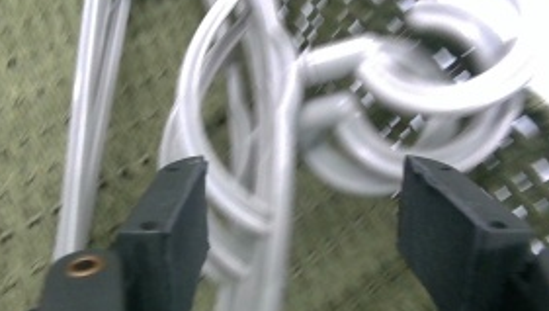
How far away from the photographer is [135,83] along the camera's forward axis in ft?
0.824

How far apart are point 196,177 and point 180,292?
0.086 ft

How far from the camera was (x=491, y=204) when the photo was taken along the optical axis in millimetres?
79

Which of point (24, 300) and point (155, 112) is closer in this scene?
point (24, 300)

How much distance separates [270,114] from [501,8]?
0.284ft

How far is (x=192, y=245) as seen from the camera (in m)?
0.087

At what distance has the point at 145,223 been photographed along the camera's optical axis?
0.075 meters

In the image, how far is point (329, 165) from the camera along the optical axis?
16.7 centimetres

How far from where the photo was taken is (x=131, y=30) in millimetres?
266

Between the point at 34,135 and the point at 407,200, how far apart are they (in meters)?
0.210

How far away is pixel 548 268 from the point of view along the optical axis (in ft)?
0.212

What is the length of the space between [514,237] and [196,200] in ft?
0.201

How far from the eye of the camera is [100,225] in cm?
21.6

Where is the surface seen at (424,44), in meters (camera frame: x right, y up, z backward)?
(0.058, 0.043, -0.163)

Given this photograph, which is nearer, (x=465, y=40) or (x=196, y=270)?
(x=196, y=270)

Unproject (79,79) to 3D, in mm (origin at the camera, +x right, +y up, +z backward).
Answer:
(-113, 44, -244)

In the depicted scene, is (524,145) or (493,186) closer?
(524,145)

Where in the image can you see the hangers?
(405, 90)
